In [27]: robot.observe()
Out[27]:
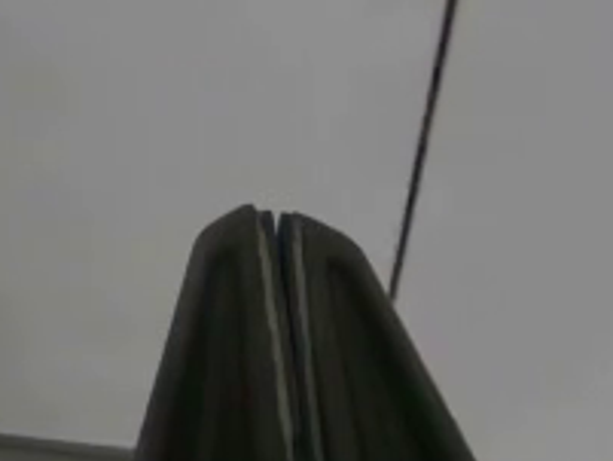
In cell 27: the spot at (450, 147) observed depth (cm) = 45
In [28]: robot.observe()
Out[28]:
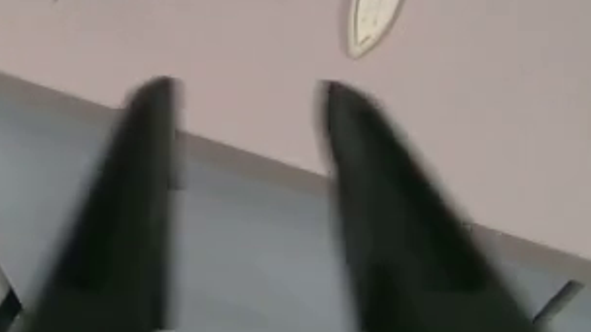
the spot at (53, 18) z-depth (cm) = 33
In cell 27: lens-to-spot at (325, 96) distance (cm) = 43
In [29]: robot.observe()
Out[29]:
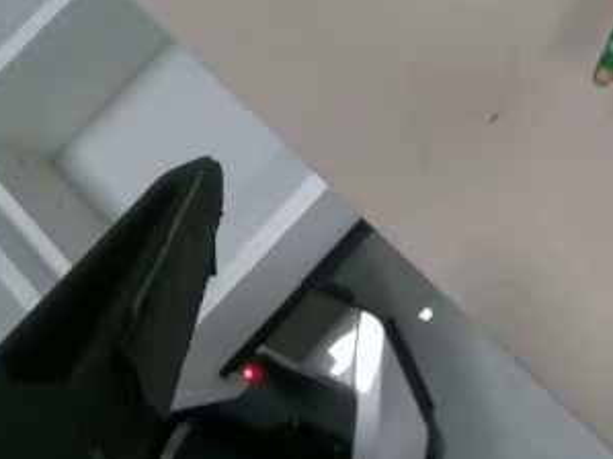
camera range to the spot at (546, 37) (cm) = 25
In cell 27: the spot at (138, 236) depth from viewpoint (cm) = 51
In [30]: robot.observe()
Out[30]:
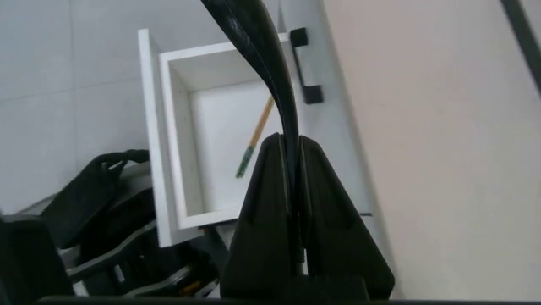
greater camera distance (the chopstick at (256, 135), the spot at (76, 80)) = spot at (76, 80)
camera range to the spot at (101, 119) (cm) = 105
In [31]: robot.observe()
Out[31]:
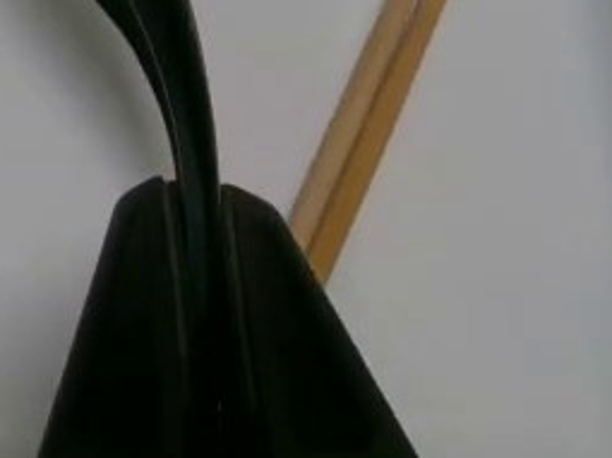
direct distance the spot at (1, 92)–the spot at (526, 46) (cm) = 12
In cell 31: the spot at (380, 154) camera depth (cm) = 17
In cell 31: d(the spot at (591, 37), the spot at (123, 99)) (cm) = 11
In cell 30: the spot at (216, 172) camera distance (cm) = 60
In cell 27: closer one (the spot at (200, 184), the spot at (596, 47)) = spot at (596, 47)
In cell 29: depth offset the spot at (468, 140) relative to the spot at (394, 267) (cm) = -75
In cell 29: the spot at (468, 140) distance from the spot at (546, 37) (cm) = 5
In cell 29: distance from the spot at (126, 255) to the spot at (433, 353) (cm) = 92
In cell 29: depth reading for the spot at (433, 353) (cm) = 97
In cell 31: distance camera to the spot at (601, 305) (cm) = 18
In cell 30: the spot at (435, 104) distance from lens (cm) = 22
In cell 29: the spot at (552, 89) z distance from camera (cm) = 25
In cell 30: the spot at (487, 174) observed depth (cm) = 21
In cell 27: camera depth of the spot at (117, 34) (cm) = 41
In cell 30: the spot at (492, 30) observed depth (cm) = 24
